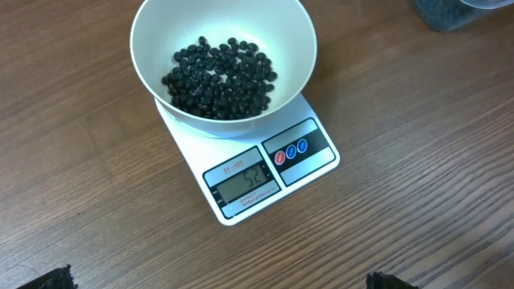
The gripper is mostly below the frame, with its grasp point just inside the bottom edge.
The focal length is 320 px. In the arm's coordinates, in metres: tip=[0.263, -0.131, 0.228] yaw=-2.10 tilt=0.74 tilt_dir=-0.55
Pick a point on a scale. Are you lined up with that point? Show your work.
Scale: pixel (254, 166)
Spot straight below the gripper: (222, 275)
Gap right in the picture: about 0.032 m
Gap up in the picture: about 0.110 m
Picture right, in the arm's axes = (cos(yaw), sin(yaw)) = (cos(-2.10), sin(-2.10)) = (-0.505, -0.863)
Picture up, in the arm's axes = (-sin(yaw), cos(yaw)) = (0.863, -0.505)
Move = gap right * picture right + gap up * picture up = 0.032 * (-0.505, -0.863) + 0.110 * (0.863, -0.505) = (0.079, -0.083) m
New position = tip + move = (0.263, -0.131) + (0.079, -0.083) = (0.342, -0.214) m
Length of the move = sqrt(0.079^2 + (-0.083)^2) = 0.115 m
Lined up (within 0.02 m)? 0.115 >= 0.02, so no
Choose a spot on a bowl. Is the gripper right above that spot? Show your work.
Bowl: pixel (270, 23)
Spot straight below the gripper: (222, 275)
Gap right in the picture: about 0.045 m
Gap up in the picture: about 0.254 m
Picture right, in the arm's axes = (cos(yaw), sin(yaw)) = (cos(-2.10), sin(-2.10)) = (-0.505, -0.863)
Picture up, in the arm's axes = (-sin(yaw), cos(yaw)) = (0.863, -0.505)
Move = gap right * picture right + gap up * picture up = 0.045 * (-0.505, -0.863) + 0.254 * (0.863, -0.505) = (0.196, -0.167) m
New position = tip + move = (0.263, -0.131) + (0.196, -0.167) = (0.459, -0.298) m
Length of the move = sqrt(0.196^2 + (-0.167)^2) = 0.257 m
Lined up (within 0.02 m)? 0.257 >= 0.02, so no
